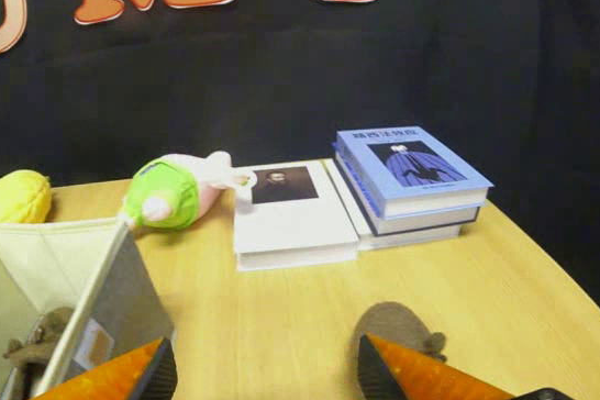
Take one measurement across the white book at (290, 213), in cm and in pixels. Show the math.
Physical span ≈ 15.8 cm
Opposite edges: (233, 220), (344, 208)
Span in pixels = √((344 - 233)² + (220 - 208)²) = 112 px
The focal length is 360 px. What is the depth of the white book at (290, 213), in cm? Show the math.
Depth = focal length · physical span / span in pixels = 360 · 15.8 / 112 = 50.8 cm
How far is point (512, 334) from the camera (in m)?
0.292
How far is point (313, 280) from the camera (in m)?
0.430
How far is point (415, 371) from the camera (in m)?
0.105
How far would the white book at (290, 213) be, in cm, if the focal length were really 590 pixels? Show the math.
Depth = focal length · physical span / span in pixels = 590 · 15.8 / 112 = 83.2 cm
